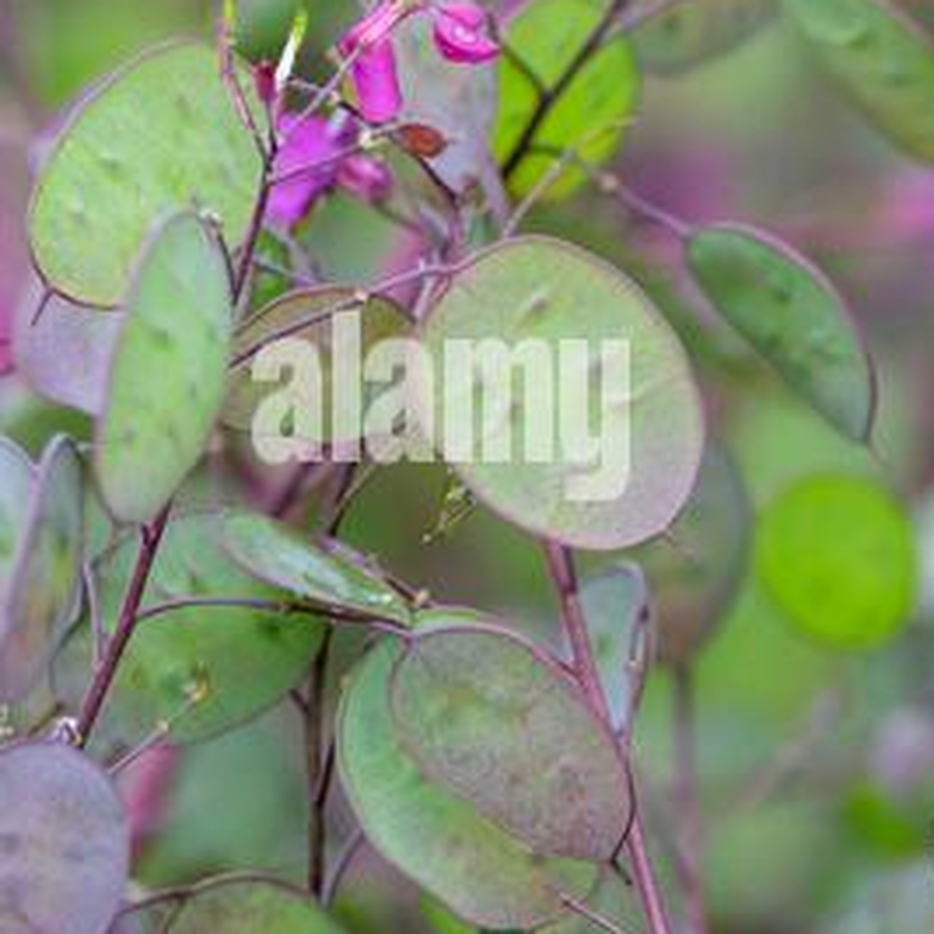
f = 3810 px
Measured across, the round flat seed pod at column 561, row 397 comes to 40 millimeters.
